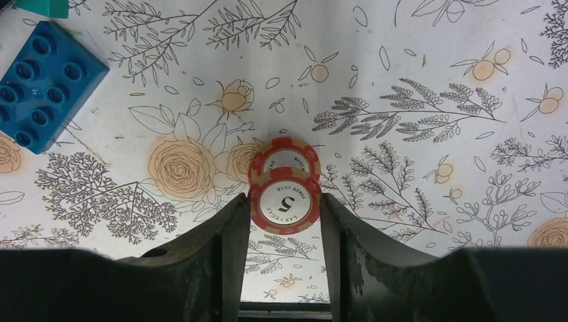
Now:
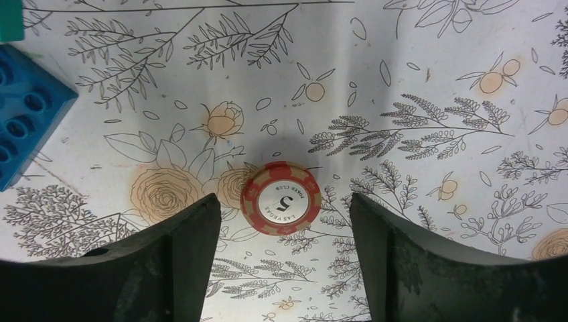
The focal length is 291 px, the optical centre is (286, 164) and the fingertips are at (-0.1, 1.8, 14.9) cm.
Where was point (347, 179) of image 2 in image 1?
[347, 158]
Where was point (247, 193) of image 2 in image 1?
[255, 166]
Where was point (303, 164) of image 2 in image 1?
[307, 141]
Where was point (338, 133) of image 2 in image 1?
[340, 113]
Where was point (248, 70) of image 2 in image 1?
[260, 51]
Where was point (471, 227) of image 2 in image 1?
[467, 212]
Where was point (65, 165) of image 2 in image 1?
[92, 134]
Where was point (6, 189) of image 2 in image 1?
[39, 153]
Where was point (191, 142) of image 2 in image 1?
[206, 116]
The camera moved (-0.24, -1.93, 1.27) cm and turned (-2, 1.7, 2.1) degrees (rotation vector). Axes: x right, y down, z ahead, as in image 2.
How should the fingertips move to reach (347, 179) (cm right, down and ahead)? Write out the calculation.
Match in image 1: (347, 158)
Lens distortion: small
Without the rotation = (347, 158) rotated by (2, -1.7, -2.1) degrees = (338, 146)
Shift in y = 146 - 179 = -33 px
Pixels from centre = 146 - 164 = -18 px
Depth = (focal length · move down - pixels from centre · move ahead) / shift = (291 · (-1.93) - (-18) · 1.27) / (-33) = (-561.63 - (-22.86)) / (-33) = -538.77 / (-33) = 16.3 cm
Right of the camera = (x - centre x) · depth / focal length = (347 - 286) · 16.3 / 291 = 3.4 cm
Down from the camera = (y - centre y) · depth / focal length = (179 - 164) · 16.3 / 291 = 0.8 cm
From the fingertips = (right, down, depth) - fingertips = (3.4, 0.8, 16.3) - (-0.1, 1.8, 14.9) = (3.5, -1.0, 1.4) cm
Would closing now pinch that exact spot? no
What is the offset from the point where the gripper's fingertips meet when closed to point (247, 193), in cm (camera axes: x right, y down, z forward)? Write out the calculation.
Match in image 1: (255, 166)
Lens distortion: small
Without the rotation = (255, 166) rotated by (2, -1.7, -2.1) degrees = (246, 157)
Shift in y = 157 - 193 = -36 px
Pixels from centre = 157 - 164 = -7 px
Depth = (focal length · move down - pixels from centre · move ahead) / shift = (291 · (-1.93) - (-7) · 1.27) / (-36) = (-561.63 - (-8.89)) / (-36) = -552.74 / (-36) = 15.4 cm
Right of the camera = (x - centre x) · depth / focal length = (247 - 286) · 15.4 / 291 = -2.1 cm
Down from the camera = (y - centre y) · depth / focal length = (193 - 164) · 15.4 / 291 = 1.5 cm
From the fingertips = (right, down, depth) - fingertips = (-2.1, 1.5, 15.4) - (-0.1, 1.8, 14.9) = (-2.0, -0.3, 0.5) cm
Would closing now pinch that exact spot? maybe
